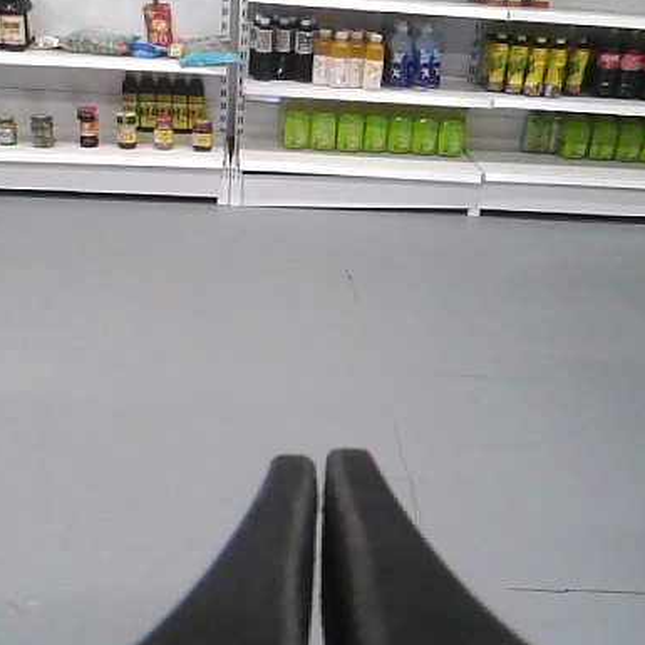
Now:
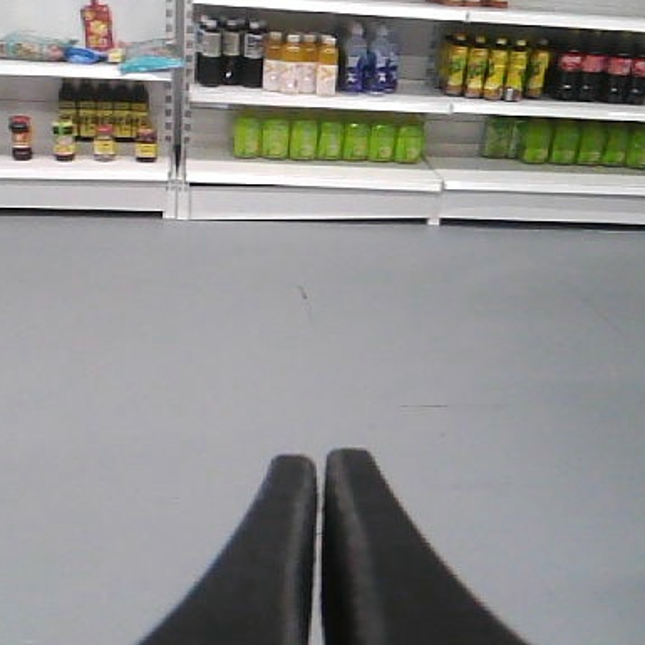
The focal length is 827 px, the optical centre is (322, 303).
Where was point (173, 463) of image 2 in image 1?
[228, 416]
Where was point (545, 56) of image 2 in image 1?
[584, 54]
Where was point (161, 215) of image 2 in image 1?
[215, 201]
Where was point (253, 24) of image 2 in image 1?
[304, 22]
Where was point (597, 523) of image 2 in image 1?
[619, 482]
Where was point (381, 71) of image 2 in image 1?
[424, 67]
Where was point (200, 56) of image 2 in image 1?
[253, 52]
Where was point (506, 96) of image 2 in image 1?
[546, 92]
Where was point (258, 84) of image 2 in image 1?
[308, 79]
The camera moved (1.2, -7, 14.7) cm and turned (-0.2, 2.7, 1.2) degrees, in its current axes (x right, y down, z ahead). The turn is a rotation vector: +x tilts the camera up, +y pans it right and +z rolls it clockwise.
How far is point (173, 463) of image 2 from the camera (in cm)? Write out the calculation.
In image 1: (228, 416)
Lens distortion: small
With the camera's turn undone = (228, 416) rotated by (0.2, -2.7, -1.2) degrees = (191, 416)
Disparity in y = 416 - 463 = -47 px
Pixels from centre = 416 - 303 = 113 px
Depth = (focal length * move down - pixels from centre * move ahead) / disparity = (827 * (-7) - 113 * 14.7) / (-47) = (-5789 - 1661.1) / (-47) = -7450.1 / (-47) = 158.5 cm
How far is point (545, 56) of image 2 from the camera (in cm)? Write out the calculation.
In image 1: (584, 54)
Lens distortion: small
With the camera's turn undone = (584, 54) rotated by (0.2, -2.7, -1.2) degrees = (537, 49)
Disparity in x = 537 - 545 = -8 px, too small to triangulate
Depth ~ 295.0 cm
